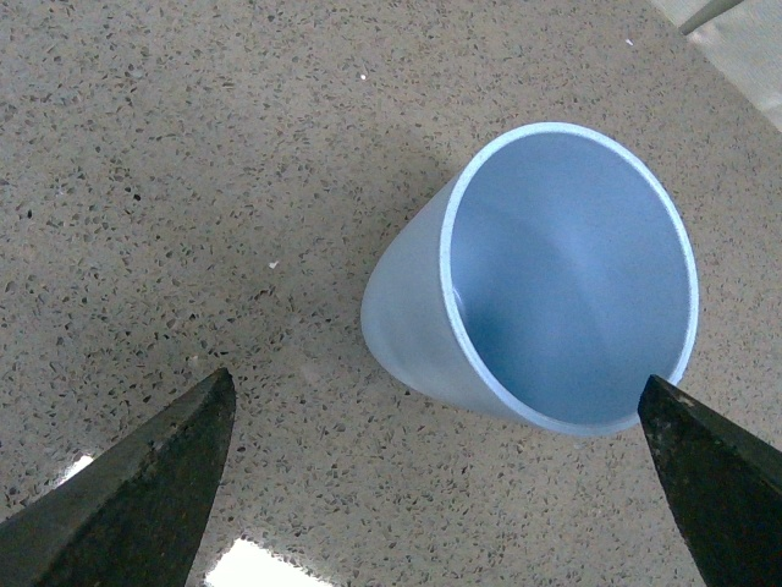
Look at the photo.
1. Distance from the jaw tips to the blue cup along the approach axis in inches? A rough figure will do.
3
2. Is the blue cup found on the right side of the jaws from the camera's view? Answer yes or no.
Yes.
